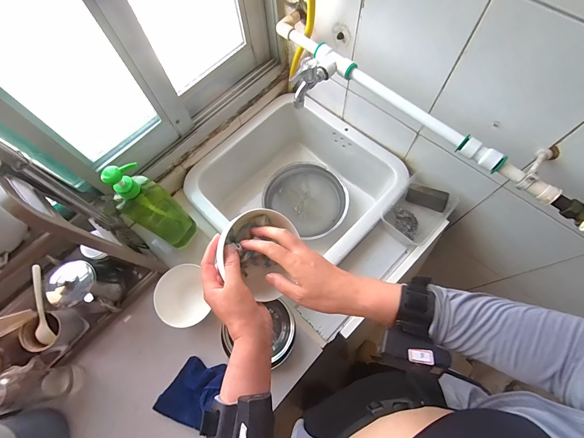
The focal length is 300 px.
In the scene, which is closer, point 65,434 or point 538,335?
point 538,335

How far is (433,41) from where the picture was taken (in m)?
0.502

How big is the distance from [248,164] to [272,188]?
119 millimetres

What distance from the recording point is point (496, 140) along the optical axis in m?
0.549

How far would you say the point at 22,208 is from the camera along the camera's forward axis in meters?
0.361

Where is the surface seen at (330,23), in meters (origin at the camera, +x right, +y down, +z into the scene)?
(0.081, -0.409, 0.621)

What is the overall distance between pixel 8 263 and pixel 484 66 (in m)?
0.753

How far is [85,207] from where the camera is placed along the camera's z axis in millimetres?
488

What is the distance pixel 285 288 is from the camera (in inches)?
14.69

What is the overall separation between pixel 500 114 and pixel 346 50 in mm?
326

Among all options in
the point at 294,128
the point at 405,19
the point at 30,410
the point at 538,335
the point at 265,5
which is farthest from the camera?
the point at 294,128

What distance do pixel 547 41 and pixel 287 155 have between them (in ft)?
2.228

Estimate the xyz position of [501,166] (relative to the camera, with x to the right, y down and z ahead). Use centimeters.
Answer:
(35.0, -8.8, 49.4)

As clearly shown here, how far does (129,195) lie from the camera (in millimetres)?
523

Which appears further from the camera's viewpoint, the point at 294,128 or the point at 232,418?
the point at 294,128

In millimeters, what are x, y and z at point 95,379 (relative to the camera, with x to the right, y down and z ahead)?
(-422, 344, 637)

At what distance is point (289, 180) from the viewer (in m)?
0.910

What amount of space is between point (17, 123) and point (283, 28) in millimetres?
506

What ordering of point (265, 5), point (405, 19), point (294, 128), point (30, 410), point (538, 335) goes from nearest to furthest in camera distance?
point (538, 335) < point (405, 19) < point (30, 410) < point (265, 5) < point (294, 128)

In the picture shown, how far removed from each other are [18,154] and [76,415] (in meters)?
0.555

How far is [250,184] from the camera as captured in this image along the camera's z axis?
3.124ft

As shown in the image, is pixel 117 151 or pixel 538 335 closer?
pixel 538 335

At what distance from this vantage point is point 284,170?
0.901 metres
